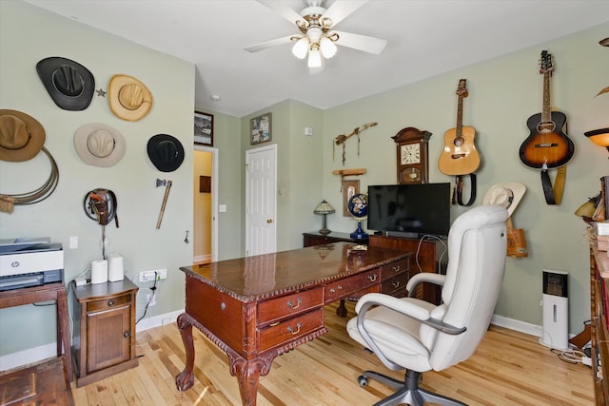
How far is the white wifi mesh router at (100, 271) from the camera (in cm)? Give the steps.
Edge pixels: (99, 259), (99, 284)
Physical span ≈ 19.6 cm
Span in the image = 284 − 259 = 25 px
Focal length ≈ 280 px
Distance from the camera = focal length × physical span ÷ span in the image = 280 × 19.6 ÷ 25 = 219.5 cm
